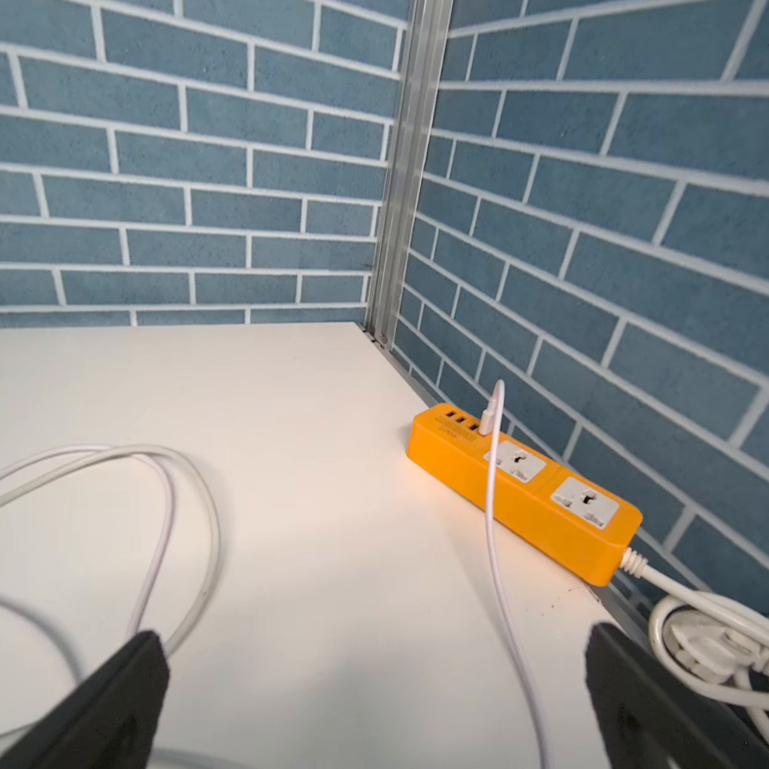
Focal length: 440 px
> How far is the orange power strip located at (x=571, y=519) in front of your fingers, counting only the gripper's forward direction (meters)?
0.145 meters
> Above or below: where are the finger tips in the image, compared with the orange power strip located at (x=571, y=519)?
Below
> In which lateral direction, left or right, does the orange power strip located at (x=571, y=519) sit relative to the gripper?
Right
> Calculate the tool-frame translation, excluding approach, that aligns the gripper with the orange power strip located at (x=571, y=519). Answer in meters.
Right 0.125 meters and down 0.095 meters
